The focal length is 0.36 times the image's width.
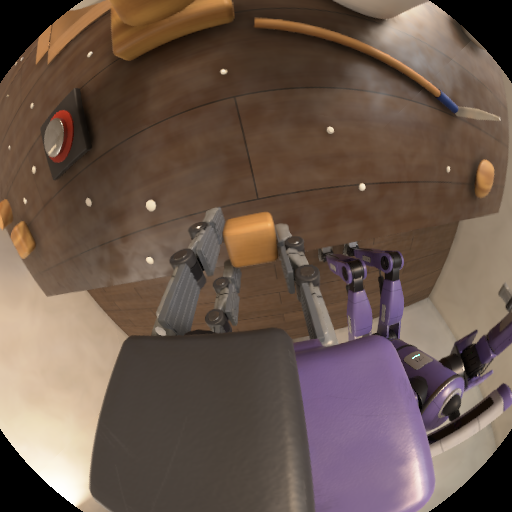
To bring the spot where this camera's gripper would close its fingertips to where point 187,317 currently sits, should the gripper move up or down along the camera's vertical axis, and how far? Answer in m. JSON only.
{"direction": "down", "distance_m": 0.032}

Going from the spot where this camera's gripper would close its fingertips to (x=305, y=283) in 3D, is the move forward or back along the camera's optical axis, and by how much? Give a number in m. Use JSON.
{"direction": "back", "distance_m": 0.055}

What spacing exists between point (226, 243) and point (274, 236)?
37 millimetres

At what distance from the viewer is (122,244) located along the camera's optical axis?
0.272 meters

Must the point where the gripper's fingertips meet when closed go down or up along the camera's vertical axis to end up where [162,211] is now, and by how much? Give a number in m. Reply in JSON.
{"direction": "up", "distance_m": 0.061}

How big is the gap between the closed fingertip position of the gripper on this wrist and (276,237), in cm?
2.2

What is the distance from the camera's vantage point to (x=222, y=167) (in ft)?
0.706

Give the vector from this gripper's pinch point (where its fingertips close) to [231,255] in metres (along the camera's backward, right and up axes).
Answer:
(0.005, -0.017, -0.004)

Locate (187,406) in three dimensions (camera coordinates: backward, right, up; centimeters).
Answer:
(-1.6, -0.8, -1.8)

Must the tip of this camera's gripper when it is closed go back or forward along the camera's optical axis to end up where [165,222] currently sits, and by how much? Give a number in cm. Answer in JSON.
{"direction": "forward", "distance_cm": 10.0}

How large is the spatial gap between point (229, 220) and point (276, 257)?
4.9cm

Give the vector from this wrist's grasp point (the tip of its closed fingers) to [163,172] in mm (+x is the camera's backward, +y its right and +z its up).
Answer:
(-58, -122, 108)

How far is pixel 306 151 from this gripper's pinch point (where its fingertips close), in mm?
153

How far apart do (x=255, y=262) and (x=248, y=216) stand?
38mm

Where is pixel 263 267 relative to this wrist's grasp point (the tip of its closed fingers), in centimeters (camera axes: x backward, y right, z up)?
(-111.1, 5.3, -8.2)

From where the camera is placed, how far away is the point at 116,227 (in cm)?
25.2

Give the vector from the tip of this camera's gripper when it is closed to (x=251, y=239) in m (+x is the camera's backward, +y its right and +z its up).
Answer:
(0.014, -0.001, 0.009)

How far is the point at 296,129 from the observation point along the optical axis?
7.42 inches

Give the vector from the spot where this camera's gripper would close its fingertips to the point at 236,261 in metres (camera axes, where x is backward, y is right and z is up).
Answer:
(0.002, -0.014, -0.008)

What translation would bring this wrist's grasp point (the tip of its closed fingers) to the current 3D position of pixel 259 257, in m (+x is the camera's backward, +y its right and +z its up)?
(0.004, 0.005, -0.005)
